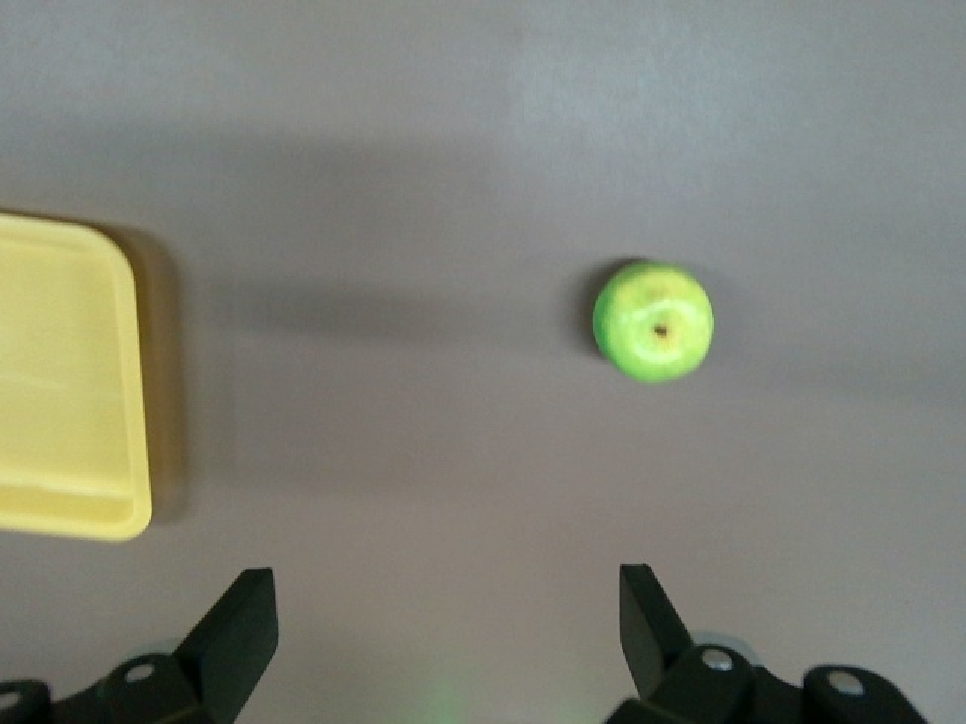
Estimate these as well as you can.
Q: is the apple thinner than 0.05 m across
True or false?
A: false
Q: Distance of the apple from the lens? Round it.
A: approximately 0.38 m
